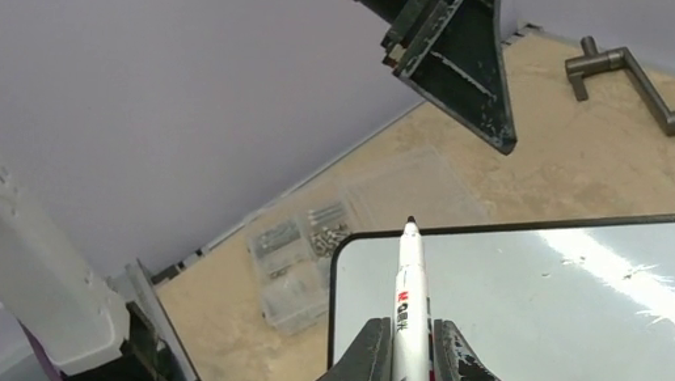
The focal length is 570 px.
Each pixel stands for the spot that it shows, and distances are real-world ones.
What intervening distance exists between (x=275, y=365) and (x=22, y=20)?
45.5cm

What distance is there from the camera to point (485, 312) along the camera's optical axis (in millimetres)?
402

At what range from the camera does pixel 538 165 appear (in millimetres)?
690

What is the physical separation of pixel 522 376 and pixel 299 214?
0.46 m

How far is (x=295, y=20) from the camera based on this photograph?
810 mm

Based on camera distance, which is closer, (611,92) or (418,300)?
(418,300)

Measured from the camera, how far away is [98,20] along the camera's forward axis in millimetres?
702

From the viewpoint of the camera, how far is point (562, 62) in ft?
2.74

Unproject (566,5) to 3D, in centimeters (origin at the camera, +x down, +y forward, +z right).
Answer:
(-29.0, 86.9, 35.9)

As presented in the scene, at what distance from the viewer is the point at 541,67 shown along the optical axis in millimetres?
844

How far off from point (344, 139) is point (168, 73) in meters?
0.28

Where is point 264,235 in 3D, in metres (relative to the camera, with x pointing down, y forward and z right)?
(0.058, 0.753, -0.091)

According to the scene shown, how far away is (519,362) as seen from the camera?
0.39 metres

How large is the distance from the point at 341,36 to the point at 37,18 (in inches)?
14.67

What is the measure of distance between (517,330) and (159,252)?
59.6 centimetres

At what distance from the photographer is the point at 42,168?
2.414 ft

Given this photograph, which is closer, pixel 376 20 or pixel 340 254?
pixel 340 254

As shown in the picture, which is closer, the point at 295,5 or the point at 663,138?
the point at 663,138

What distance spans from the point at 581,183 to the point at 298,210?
0.38 m

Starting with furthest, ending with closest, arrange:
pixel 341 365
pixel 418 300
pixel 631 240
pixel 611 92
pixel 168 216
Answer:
pixel 168 216 → pixel 611 92 → pixel 631 240 → pixel 418 300 → pixel 341 365

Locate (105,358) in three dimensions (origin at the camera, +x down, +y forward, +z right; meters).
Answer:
(0.140, 0.494, -0.191)

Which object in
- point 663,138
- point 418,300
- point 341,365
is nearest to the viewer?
point 341,365

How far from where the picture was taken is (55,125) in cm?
72.4
